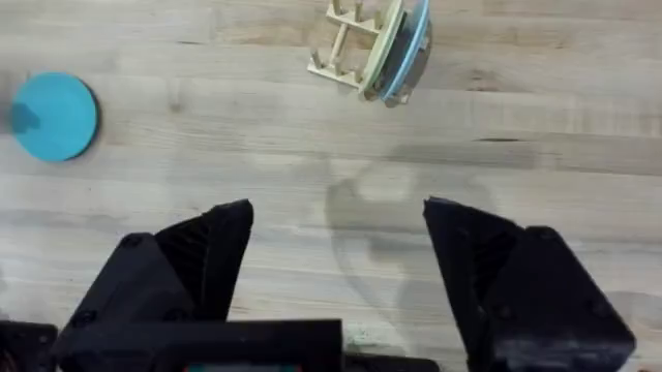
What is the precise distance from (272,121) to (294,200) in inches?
4.09

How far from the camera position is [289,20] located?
472mm

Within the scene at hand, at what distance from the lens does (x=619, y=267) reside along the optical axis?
453 millimetres

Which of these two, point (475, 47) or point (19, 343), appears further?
point (19, 343)

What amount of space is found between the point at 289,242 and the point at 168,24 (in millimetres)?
318

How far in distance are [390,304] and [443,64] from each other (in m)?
0.30

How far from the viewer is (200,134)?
1.581 feet

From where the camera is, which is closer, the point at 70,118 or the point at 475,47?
the point at 475,47

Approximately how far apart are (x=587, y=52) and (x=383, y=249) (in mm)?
340

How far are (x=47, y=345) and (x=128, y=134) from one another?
0.29 meters

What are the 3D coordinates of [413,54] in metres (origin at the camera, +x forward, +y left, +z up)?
(0.350, -0.072, 0.117)

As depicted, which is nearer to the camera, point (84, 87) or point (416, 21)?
point (416, 21)

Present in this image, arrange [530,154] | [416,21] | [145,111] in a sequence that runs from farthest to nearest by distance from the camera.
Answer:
[145,111], [530,154], [416,21]

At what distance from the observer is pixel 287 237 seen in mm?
478

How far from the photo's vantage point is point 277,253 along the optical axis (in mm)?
479

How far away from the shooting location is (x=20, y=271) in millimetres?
502

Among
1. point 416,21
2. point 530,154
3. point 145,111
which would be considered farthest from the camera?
point 145,111

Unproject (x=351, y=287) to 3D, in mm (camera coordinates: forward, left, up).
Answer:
(474, -20, -135)

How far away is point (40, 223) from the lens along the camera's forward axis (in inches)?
19.62

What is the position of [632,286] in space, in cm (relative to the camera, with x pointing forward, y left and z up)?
(45.2, -35.6, -12.7)

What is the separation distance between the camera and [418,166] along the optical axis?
46.6 centimetres

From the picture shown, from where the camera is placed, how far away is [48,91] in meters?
0.49

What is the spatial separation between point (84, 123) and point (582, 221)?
0.63m
